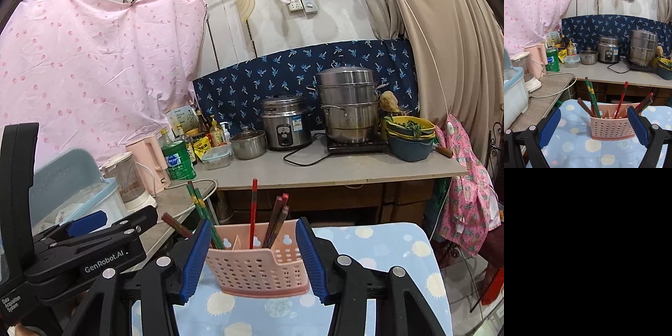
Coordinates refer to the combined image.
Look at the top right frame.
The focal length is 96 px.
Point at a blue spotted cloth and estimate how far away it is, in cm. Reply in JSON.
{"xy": [577, 159], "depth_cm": 25.6}
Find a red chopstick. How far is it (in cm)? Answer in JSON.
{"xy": [621, 99], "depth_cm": 30.4}
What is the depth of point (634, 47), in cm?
74.7
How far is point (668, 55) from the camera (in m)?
0.874
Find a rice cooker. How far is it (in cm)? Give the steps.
Pixel: (609, 49)
Endpoints: (597, 48), (620, 51)
Span in the image = √((620 − 597)² + (51 − 48)²) = 23 px
True span ≈ 22.0 cm
Distance from the camera = focal length × true span ÷ span in the image = 96 × 22.0 ÷ 23 = 91.8 cm
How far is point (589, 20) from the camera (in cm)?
98.5
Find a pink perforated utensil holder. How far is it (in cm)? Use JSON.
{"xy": [612, 126], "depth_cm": 28.3}
